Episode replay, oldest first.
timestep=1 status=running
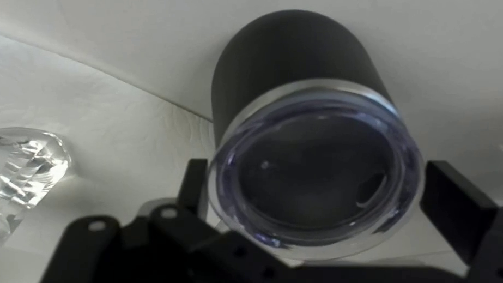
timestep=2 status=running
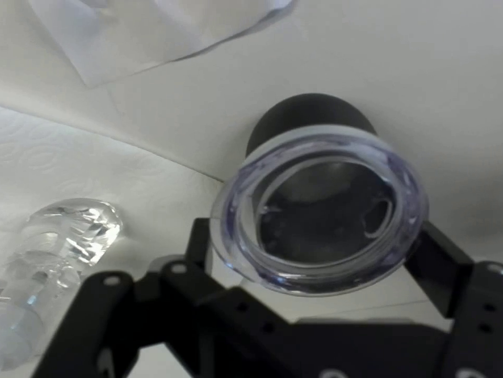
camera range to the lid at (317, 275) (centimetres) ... 16.6
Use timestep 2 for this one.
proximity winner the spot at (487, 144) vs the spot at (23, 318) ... spot at (23, 318)
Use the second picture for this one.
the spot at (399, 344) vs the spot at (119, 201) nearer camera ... spot at (399, 344)
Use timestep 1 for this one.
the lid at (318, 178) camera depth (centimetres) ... 16.7
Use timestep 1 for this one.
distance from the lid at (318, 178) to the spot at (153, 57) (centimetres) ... 14.2
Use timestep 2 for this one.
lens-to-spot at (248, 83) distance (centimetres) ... 27.7
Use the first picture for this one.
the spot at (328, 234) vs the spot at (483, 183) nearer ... spot at (328, 234)
